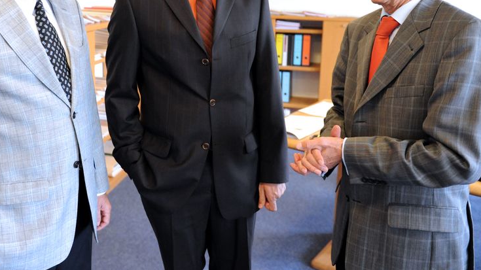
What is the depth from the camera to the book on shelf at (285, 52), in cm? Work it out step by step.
Opposite edges: (286, 34), (283, 66)
Real size parallel to the image plane ≈ 35.6 cm
Size in pixels = √((286 - 283)² + (66 - 34)²) = 32 px
Focal length ≈ 470 px
Distance from the camera = focal length · real size / size in pixels = 470 · 35.6 / 32 = 522.9 cm
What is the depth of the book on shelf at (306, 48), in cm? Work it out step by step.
Opposite edges: (306, 34), (305, 66)
Real size parallel to the image plane ≈ 35.3 cm
Size in pixels = √((306 - 305)² + (66 - 34)²) = 32 px
Distance from the camera = focal length · real size / size in pixels = 470 · 35.3 / 32 = 518.5 cm
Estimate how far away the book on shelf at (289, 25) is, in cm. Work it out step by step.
Opposite edges: (275, 24), (300, 26)
Real size parallel to the image plane ≈ 28.5 cm
Size in pixels = √((300 - 275)² + (26 - 24)²) = 25 px
Distance from the camera = focal length · real size / size in pixels = 470 · 28.5 / 25 = 535.8 cm
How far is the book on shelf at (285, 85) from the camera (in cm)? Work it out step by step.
Opposite edges: (285, 70), (286, 103)
Real size parallel to the image plane ≈ 37.1 cm
Size in pixels = √((286 - 285)² + (103 - 70)²) = 33 px
Distance from the camera = focal length · real size / size in pixels = 470 · 37.1 / 33 = 528.4 cm
